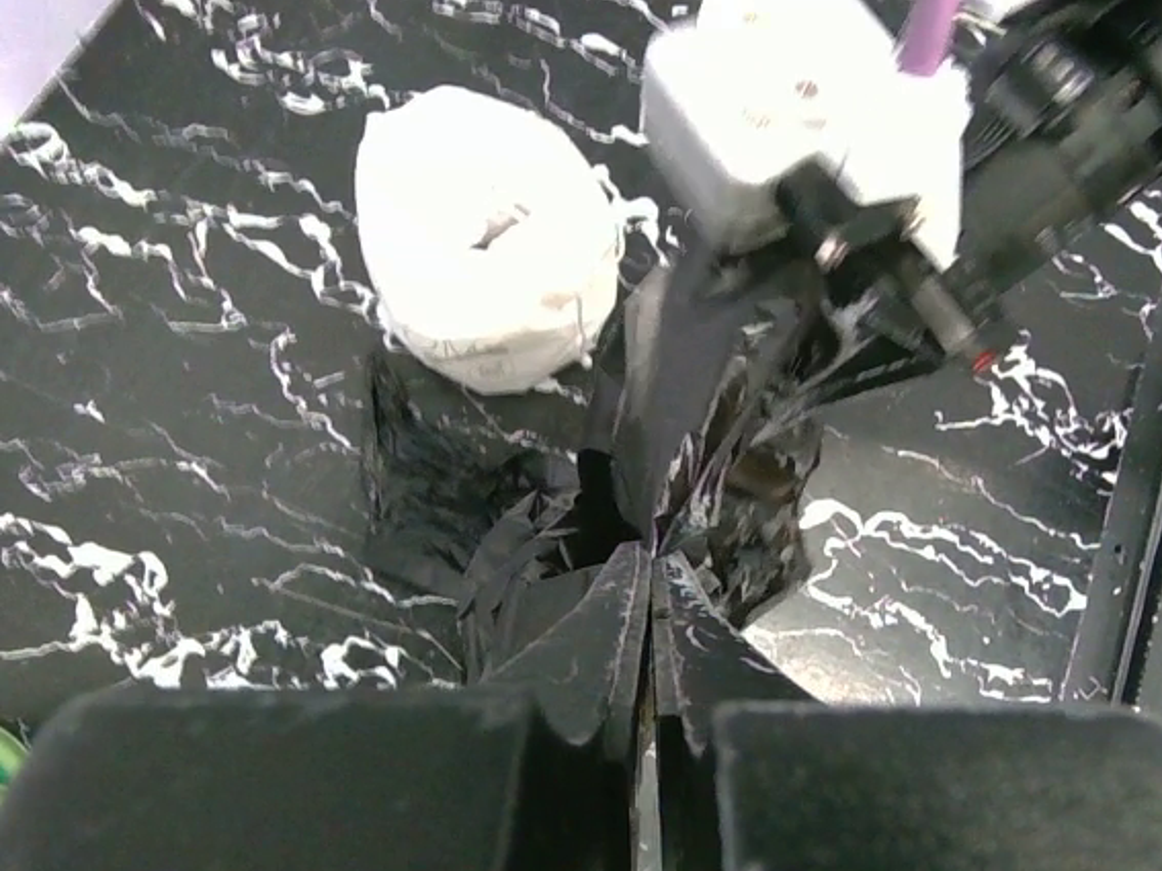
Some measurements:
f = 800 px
(1) camera to the white roll located at (x=488, y=230) distance pls
Tell me briefly.
Solution: Roughly 39.7 centimetres from the viewpoint.
(2) how wide the white roll located at (x=488, y=230) is? Tell me briefly.
Solution: The white roll located at (x=488, y=230): about 12.6 centimetres.
